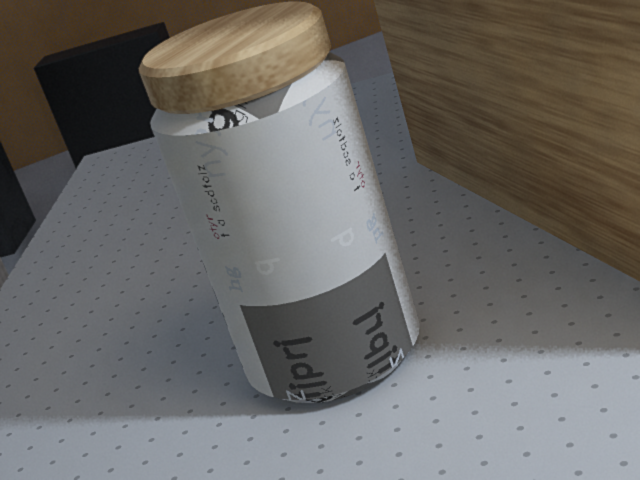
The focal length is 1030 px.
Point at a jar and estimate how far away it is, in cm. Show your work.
Location: (283, 200)
Edge pixels: (225, 16), (336, 399)
Apparent size = sqrt((336 - 225)^2 + (399 - 16)^2) = 399 px
Physical size: about 13.4 cm
Depth = focal length * physical size / apparent size = 1030 * 13.4 / 399 = 34.6 cm
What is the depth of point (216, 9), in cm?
389.5
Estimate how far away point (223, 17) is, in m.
0.353
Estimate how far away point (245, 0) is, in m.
3.918
